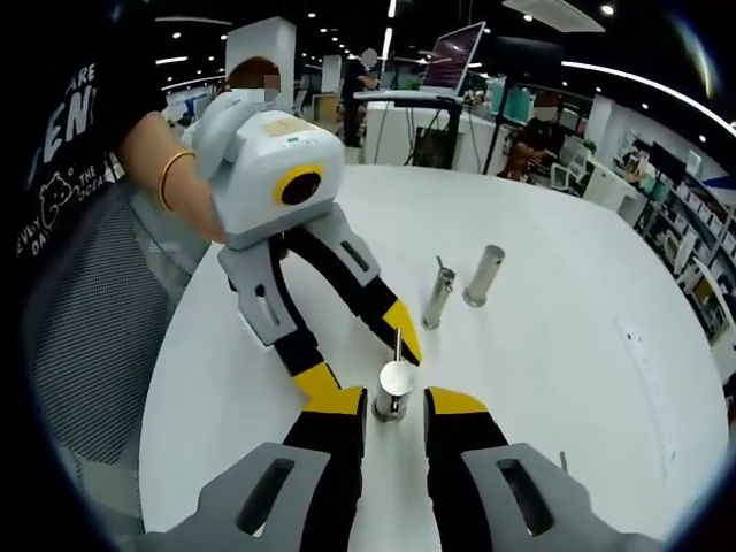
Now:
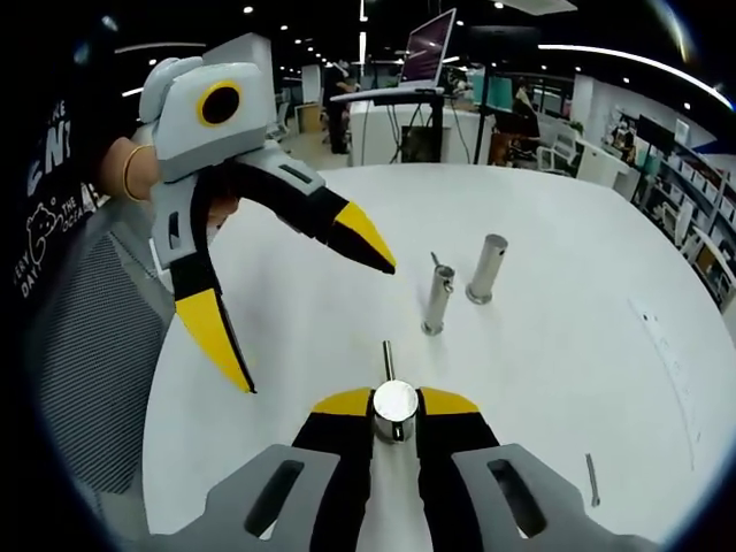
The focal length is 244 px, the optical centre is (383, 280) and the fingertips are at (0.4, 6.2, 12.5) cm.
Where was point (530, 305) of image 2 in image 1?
[521, 312]
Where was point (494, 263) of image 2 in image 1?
[491, 271]
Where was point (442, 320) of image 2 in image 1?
[439, 317]
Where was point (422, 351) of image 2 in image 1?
[420, 342]
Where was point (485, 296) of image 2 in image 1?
[480, 299]
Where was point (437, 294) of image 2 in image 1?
[438, 293]
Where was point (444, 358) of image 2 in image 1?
[439, 350]
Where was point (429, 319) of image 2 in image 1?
[428, 314]
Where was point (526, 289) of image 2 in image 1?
[518, 298]
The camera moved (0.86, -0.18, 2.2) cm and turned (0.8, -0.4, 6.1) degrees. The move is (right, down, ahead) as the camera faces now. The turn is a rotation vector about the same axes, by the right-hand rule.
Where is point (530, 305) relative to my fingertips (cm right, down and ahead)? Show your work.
Match in image 1: (521, 312)
Lens distortion: too large to triangulate
Depth by eye ≈ 21.1 cm
Right of the camera ≈ 14.7 cm
Down from the camera ≈ 2.5 cm
Offset = (right, down, depth) - fingertips = (14.7, 2.5, 21.1) - (0.4, 6.2, 12.5) = (14.3, -3.7, 8.6) cm
Between the fingers? no
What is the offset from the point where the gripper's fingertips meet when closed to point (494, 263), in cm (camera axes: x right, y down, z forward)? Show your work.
Match in image 1: (491, 271)
Lens distortion: small
Without the rotation = (491, 271) rotated by (-0.8, 0.4, -6.1) degrees = (492, 263)
Parallax in x = 492 - 494 = -2 px, too small to triangulate
Depth by eye ≈ 18.5 cm
Right of the camera ≈ 9.1 cm
Down from the camera ≈ -1.4 cm
Offset = (right, down, depth) - fingertips = (9.1, -1.4, 18.5) - (0.4, 6.2, 12.5) = (8.7, -7.6, 6.0) cm
Between the fingers? no
